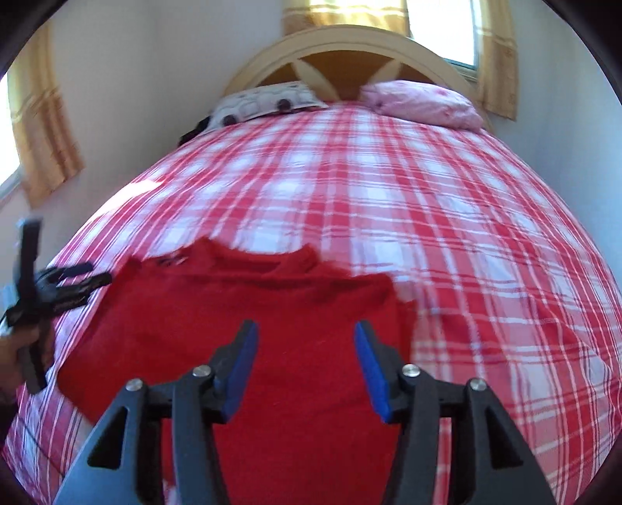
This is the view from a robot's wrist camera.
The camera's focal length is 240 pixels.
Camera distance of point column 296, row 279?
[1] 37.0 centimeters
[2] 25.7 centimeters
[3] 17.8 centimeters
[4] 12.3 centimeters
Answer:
2
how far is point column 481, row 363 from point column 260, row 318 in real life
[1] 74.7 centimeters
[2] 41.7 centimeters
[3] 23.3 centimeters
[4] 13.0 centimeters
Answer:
3
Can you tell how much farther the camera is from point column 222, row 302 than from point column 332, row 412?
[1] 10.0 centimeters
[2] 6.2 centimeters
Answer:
1
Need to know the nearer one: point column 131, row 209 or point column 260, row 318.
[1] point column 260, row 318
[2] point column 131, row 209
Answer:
1
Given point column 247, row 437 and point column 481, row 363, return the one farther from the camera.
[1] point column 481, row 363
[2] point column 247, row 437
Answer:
1
